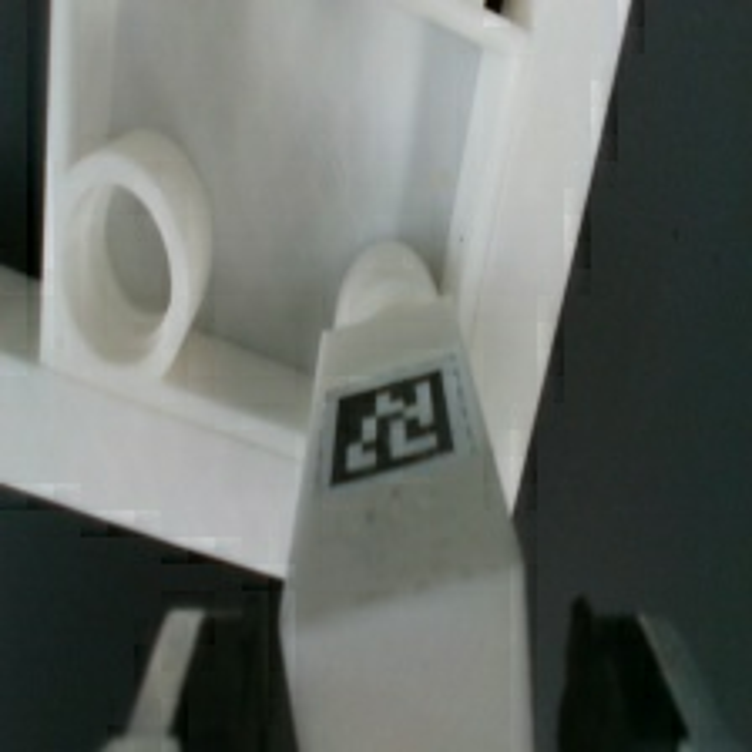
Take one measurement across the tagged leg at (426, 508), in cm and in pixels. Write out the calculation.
Actual span: about 3.0 cm
Edge pixels: (300, 508), (505, 508)
Apparent span = 505 - 300 = 205 px
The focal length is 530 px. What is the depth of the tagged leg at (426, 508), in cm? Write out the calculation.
Distance = focal length * actual span / apparent span = 530 * 3.0 / 205 = 7.8 cm
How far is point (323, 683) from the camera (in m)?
0.068
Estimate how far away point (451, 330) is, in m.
0.111
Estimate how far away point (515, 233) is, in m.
0.128
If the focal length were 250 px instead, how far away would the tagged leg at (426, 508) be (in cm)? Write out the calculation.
Distance = focal length * actual span / apparent span = 250 * 3.0 / 205 = 3.7 cm
